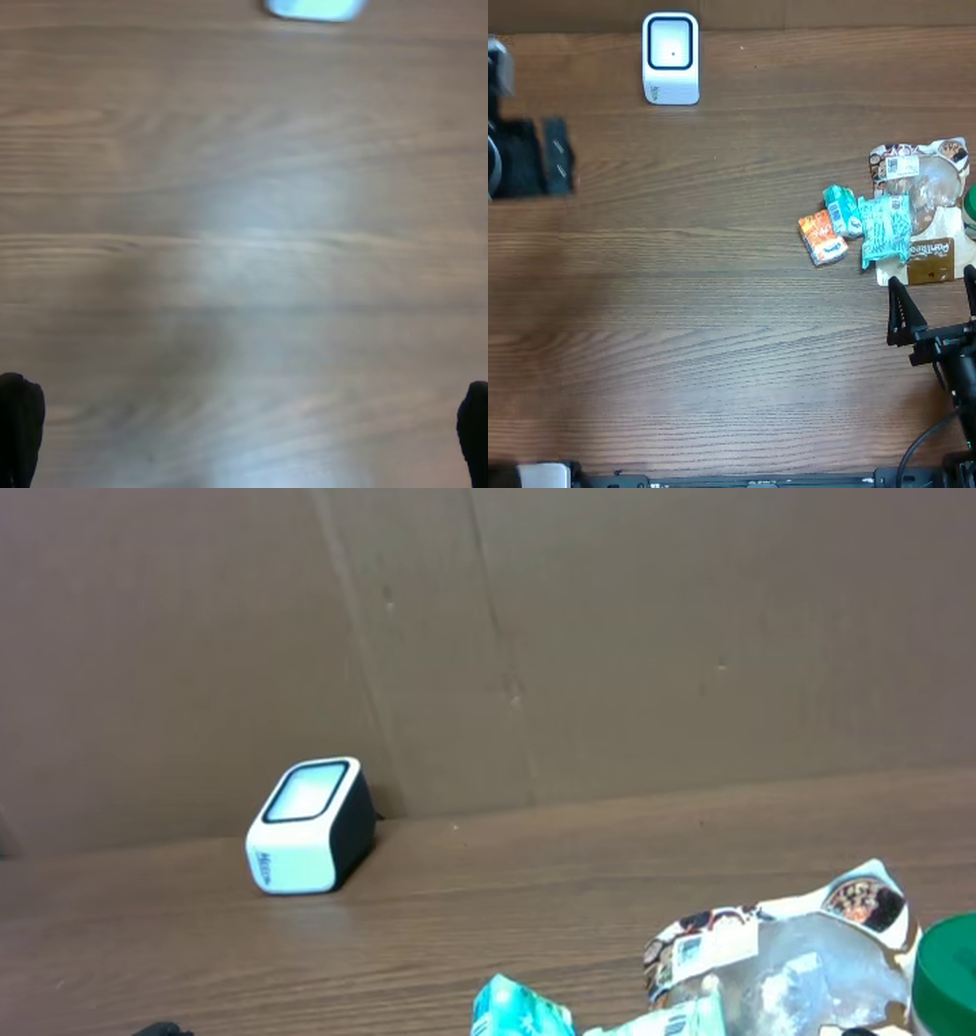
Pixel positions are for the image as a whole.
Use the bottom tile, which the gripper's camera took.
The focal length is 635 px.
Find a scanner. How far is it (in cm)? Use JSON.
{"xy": [315, 828], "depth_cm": 56.3}
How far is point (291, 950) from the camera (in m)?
0.497
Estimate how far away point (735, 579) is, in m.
0.529
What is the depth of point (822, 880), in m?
0.438
